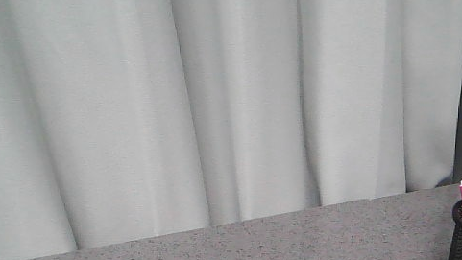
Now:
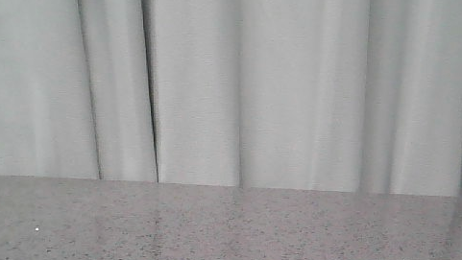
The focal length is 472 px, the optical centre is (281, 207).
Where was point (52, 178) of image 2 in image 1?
out of view
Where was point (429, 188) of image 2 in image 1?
[278, 204]
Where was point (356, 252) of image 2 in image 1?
out of view
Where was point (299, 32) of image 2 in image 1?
[103, 68]
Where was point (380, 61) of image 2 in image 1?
[205, 88]
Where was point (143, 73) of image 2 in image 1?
out of view
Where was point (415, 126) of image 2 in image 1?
[253, 152]
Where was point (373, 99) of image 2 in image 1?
[205, 127]
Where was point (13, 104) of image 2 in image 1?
out of view
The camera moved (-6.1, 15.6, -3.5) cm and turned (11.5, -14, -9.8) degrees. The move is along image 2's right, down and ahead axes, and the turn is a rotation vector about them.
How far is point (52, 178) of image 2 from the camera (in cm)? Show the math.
Same point in image 1: out of view, so can't triangulate
Depth by eye ≈ 61.9 cm
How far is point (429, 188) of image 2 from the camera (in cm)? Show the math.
Same point in image 1: (278, 204)
Lens distortion: small
Without the rotation = (278, 204) rotated by (-11.5, 14, 9.8) degrees = (389, 311)
Shift in y = 311 - 188 = 123 px
Pixels from centre = 311 - 207 = 104 px
Depth = (focal length · move down - pixels from centre · move ahead) / shift = (472 · 15.6 - 104 · (-3.5)) / 123 = (7363.2 - (-364)) / 123 = 7727.2 / 123 = 62.8 cm
